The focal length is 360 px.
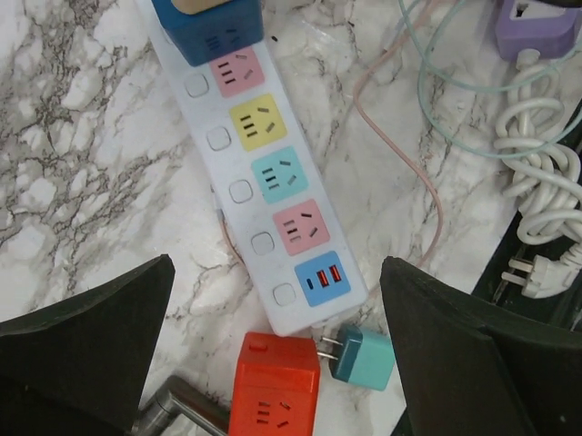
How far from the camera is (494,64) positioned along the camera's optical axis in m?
0.29

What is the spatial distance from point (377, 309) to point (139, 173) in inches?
9.03

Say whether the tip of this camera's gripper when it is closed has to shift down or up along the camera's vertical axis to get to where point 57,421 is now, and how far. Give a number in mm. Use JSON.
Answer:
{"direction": "down", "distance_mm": 24}

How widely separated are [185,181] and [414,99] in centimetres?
20.1

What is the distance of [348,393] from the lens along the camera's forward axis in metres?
0.31

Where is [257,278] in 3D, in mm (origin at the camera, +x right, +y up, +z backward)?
(-26, -41, -262)

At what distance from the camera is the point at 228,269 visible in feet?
0.98

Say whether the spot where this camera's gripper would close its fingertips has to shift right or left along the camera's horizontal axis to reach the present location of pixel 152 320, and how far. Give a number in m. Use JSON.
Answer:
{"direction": "left", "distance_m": 0.044}

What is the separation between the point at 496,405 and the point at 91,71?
33.7 centimetres

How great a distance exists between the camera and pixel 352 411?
1.011 ft

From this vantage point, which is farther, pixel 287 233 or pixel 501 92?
pixel 501 92

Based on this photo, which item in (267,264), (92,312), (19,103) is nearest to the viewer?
(92,312)

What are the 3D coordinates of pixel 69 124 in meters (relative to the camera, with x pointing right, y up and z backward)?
(-0.183, 0.080, -0.288)

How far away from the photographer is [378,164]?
296mm

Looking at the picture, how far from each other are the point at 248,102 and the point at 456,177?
181 mm

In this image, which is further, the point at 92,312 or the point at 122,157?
the point at 122,157

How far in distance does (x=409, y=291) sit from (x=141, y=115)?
10.31 inches

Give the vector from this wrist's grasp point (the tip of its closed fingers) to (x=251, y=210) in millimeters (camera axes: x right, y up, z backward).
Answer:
(-24, 28, -112)

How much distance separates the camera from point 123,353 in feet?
0.34

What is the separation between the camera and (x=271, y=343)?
28.2 centimetres

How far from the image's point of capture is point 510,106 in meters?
0.27

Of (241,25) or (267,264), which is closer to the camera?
(241,25)

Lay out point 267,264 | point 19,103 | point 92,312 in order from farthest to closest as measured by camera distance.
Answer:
point 19,103
point 267,264
point 92,312

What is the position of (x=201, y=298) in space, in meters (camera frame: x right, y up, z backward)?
(-0.077, -0.064, -0.299)

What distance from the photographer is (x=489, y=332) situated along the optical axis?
7.3 centimetres

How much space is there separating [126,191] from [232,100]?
117 millimetres

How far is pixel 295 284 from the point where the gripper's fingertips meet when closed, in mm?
118
